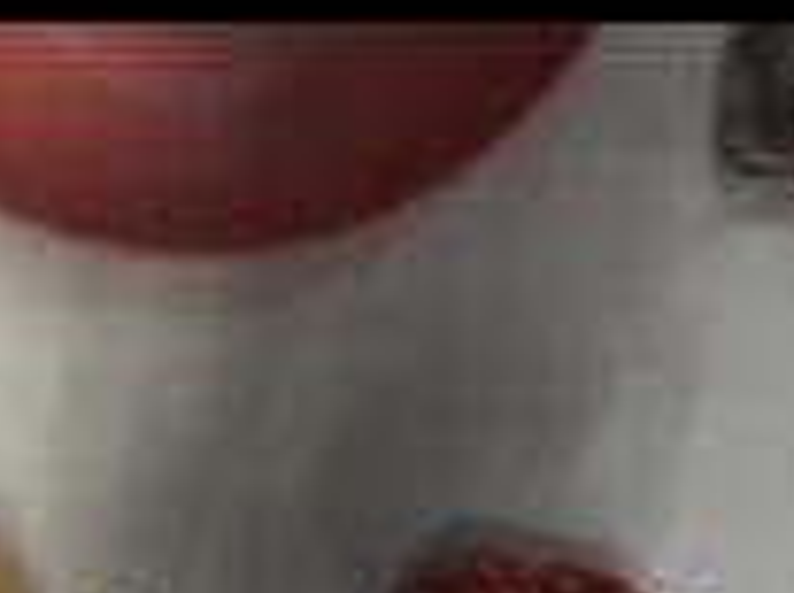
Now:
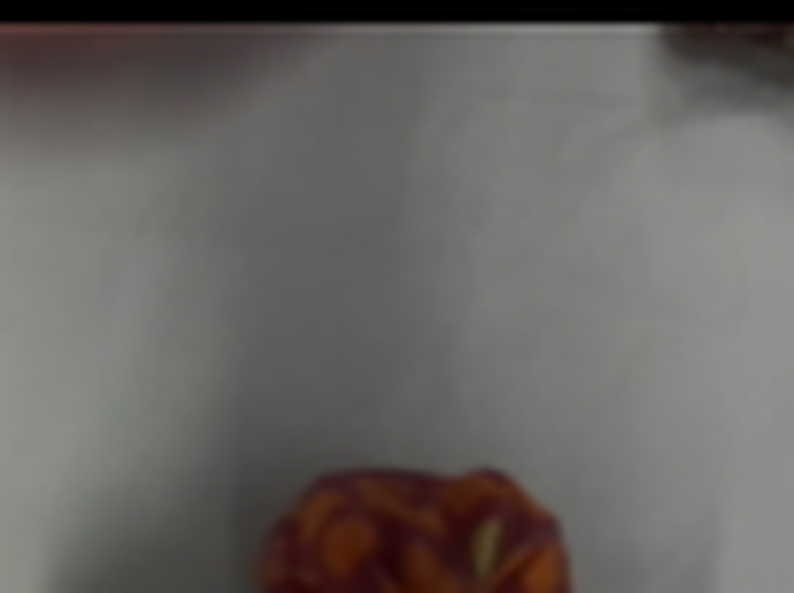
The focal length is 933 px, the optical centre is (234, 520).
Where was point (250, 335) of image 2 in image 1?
[375, 418]
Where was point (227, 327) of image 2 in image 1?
[357, 413]
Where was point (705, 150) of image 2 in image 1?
[744, 255]
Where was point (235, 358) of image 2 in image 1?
[363, 436]
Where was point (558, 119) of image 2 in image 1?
[624, 236]
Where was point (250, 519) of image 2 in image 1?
[375, 556]
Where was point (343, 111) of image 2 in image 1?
[449, 239]
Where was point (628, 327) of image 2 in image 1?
[674, 400]
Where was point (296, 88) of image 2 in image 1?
[412, 222]
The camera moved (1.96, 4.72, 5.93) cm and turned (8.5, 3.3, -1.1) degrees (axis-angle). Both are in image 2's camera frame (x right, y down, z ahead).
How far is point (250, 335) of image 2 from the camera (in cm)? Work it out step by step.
In image 1: (375, 418)
Lens distortion: small
Without the rotation = (375, 418) rotated by (-8.5, -3.3, 1.1) degrees = (320, 559)
Disparity in y = 559 - 335 = 224 px
Pixels from centre = 559 - 520 = 39 px
Depth = (focal length * move down - pixels from centre * move ahead) / disparity = (933 * 4.72 - 39 * 5.93) / 224 = (4403.76 - 231.27) / 224 = 4172.49 / 224 = 18.6 cm
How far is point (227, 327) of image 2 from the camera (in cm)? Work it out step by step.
In image 1: (357, 413)
Lens distortion: small
Without the rotation = (357, 413) rotated by (-8.5, -3.3, 1.1) degrees = (303, 554)
Disparity in y = 554 - 327 = 227 px
Pixels from centre = 554 - 520 = 34 px
Depth = (focal length * move down - pixels from centre * move ahead) / disparity = (933 * 4.72 - 34 * 5.93) / 227 = (4403.76 - 201.62) / 227 = 4202.14 / 227 = 18.5 cm
